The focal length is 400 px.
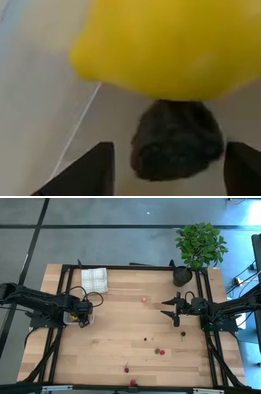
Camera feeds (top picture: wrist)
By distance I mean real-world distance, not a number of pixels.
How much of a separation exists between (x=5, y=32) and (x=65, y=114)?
3.0cm

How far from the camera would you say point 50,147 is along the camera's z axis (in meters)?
0.124

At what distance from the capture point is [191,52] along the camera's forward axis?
8.5 cm

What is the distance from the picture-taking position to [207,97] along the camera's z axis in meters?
0.094

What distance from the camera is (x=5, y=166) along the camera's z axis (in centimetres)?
12.5

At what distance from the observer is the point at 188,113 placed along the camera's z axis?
10.3cm

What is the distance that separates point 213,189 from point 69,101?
5.2 centimetres

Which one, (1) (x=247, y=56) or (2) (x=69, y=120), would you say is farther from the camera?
(2) (x=69, y=120)

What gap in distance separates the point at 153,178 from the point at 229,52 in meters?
0.039

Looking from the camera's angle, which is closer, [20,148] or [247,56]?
[247,56]

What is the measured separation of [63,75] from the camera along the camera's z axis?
0.120 meters

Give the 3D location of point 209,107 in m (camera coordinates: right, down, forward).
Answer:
(0.023, 0.003, 0.119)

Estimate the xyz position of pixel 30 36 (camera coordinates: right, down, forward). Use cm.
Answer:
(-3.0, -1.8, 11.8)

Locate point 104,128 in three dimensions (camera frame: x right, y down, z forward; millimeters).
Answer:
(-8, 9, 122)

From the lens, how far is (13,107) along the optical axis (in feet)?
0.399

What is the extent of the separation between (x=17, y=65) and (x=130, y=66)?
4.5 cm

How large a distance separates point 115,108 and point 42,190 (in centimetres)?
5.0

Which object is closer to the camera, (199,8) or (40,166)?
(199,8)

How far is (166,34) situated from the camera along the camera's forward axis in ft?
0.276

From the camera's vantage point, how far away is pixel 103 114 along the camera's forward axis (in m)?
0.122
